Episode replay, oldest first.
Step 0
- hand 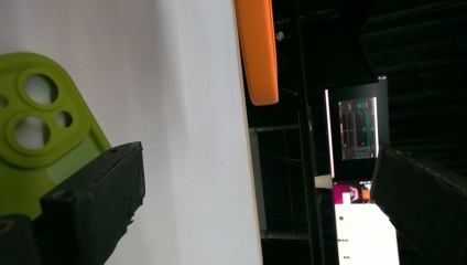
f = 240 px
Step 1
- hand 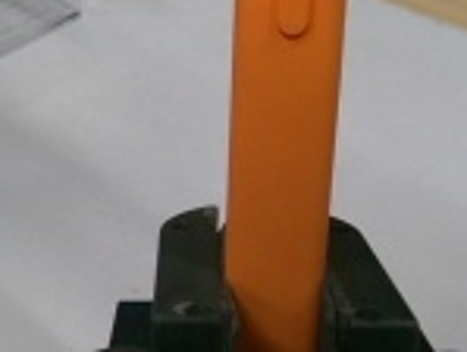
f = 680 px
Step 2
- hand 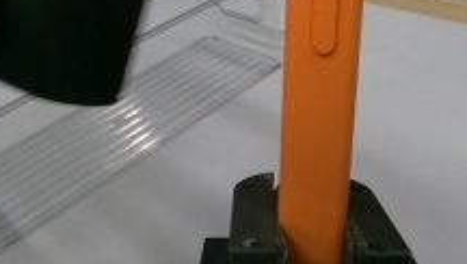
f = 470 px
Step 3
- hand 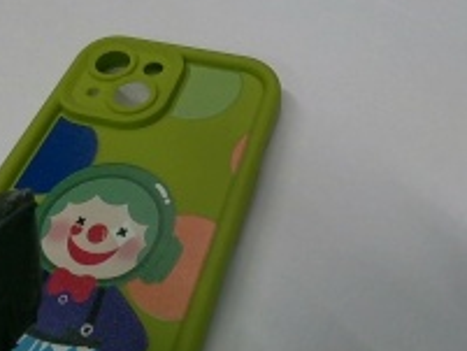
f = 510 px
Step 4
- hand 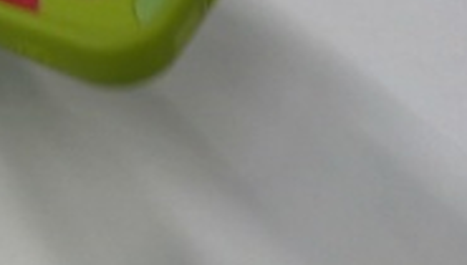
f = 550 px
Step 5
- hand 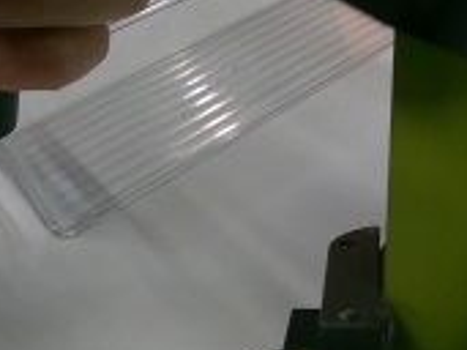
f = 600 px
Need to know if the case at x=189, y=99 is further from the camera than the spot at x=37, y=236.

Yes

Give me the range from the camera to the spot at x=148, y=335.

217 millimetres

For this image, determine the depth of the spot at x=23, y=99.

361 millimetres

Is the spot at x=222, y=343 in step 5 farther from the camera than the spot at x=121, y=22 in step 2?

Yes

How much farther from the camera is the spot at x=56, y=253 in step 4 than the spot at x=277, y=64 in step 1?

113 millimetres

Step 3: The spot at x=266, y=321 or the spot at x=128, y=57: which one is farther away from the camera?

The spot at x=128, y=57

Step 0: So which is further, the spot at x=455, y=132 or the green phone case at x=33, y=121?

The spot at x=455, y=132

